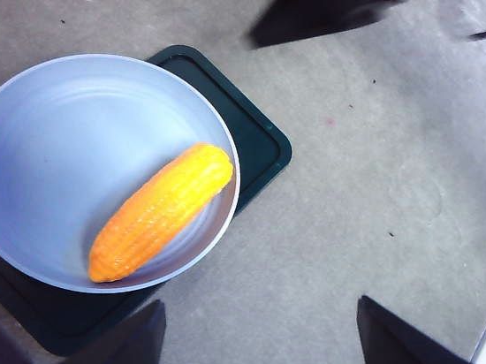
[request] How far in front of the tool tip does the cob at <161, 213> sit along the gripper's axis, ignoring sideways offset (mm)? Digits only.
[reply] 169
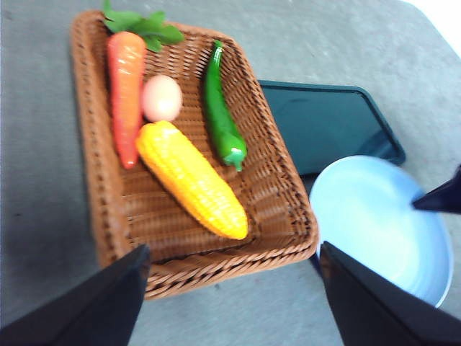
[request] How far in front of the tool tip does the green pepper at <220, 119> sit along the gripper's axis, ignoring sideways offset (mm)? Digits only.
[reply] 266
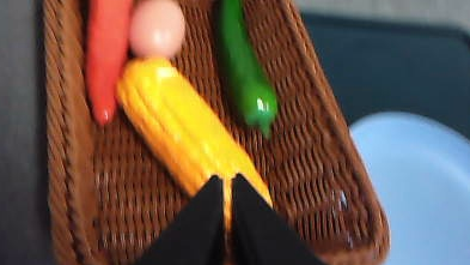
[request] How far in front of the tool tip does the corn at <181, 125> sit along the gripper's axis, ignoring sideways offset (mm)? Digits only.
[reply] 194
